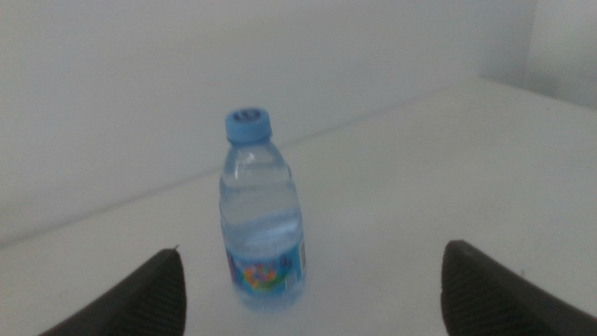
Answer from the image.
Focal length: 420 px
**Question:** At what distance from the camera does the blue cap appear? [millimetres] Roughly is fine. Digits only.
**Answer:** 290

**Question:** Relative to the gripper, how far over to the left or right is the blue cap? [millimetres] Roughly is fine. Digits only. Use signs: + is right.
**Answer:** -39

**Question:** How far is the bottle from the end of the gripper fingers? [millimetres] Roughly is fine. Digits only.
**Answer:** 194

